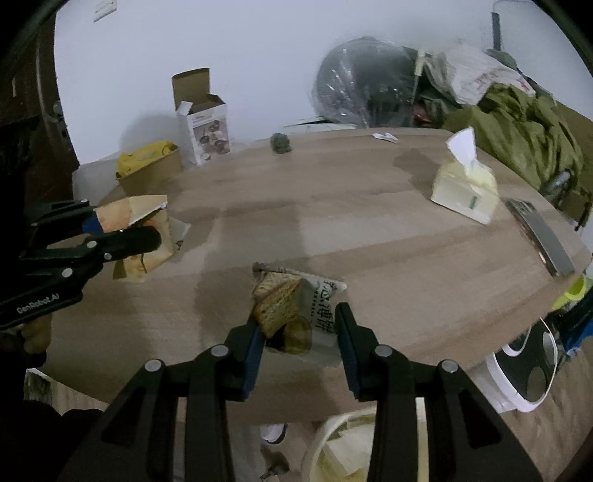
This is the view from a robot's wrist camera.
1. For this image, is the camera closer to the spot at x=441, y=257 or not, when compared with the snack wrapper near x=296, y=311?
nope
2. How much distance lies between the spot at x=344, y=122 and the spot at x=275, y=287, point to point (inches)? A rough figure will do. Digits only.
33
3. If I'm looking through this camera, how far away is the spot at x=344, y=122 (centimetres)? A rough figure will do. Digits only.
76
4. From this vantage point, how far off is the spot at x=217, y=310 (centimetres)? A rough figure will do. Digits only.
20
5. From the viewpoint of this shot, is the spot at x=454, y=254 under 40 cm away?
yep
